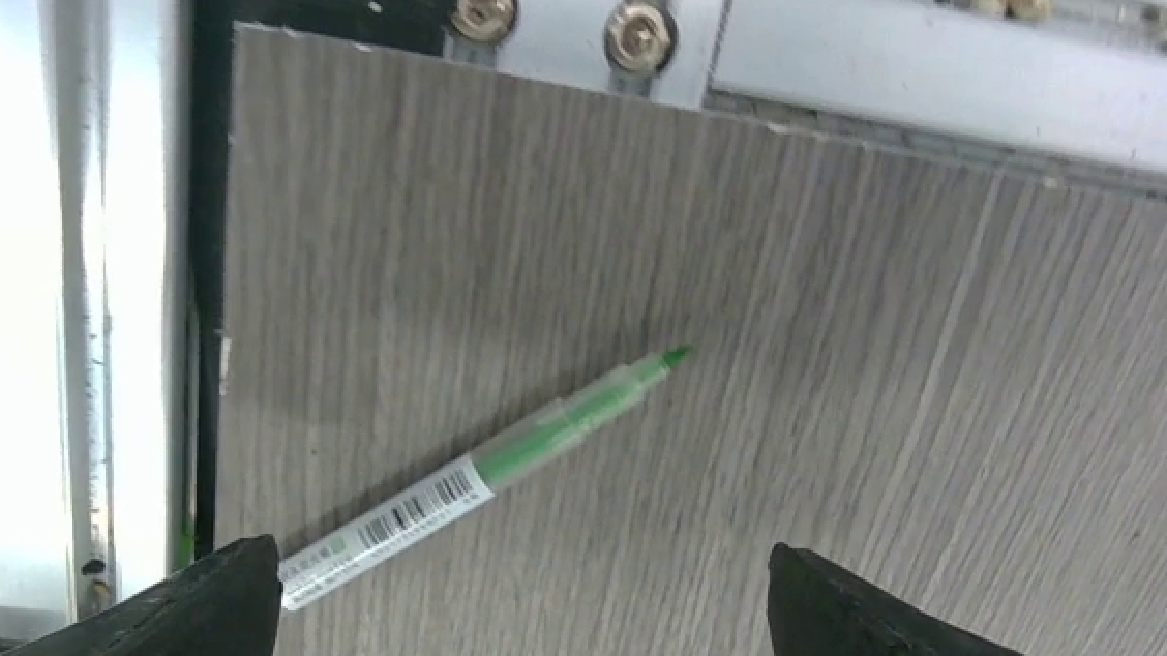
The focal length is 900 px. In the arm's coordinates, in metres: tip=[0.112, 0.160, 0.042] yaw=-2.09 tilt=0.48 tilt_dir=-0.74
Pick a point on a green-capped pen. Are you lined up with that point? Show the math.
Green-capped pen: pixel (551, 431)
Spot straight below the gripper: (505, 484)
Error right in the image ≈ 0.009 m
Error up in the image ≈ 0.012 m
Image right, in the arm's axes = (cos(yaw), sin(yaw)) = (cos(-2.09), sin(-2.09)) = (-0.496, -0.868)
Image up, in the arm's axes = (-sin(yaw), cos(yaw)) = (0.868, -0.496)
Move = error right × image right + error up × image up = 0.009 × (-0.496, -0.868) + 0.012 × (0.868, -0.496) = (0.006, -0.014) m
Target = tip + move = (0.112, 0.160) + (0.006, -0.014) = (0.118, 0.146) m
Distance to move = √(0.006² + (-0.014)²) = 0.015 m
Lined up (within 0.02 m)? 0.015 < 0.02, so yes
